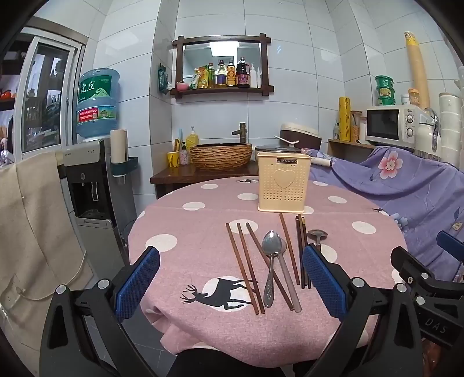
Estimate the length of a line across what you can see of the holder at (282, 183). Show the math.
Physical size ≈ 12.7 cm
Edge pixels: (259, 181), (307, 183)
Size in pixels = √((307 − 259)² + (183 − 181)²) = 48 px
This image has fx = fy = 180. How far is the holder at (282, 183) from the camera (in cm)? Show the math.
Distance = focal length × physical size ÷ size in pixels = 180 × 12.7 ÷ 48 = 47.6 cm
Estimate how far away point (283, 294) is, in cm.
21.7
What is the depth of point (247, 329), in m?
0.168
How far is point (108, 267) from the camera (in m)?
0.861
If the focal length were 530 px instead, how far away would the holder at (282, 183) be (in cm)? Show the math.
Distance = focal length × physical size ÷ size in pixels = 530 × 12.7 ÷ 48 = 140.2 cm
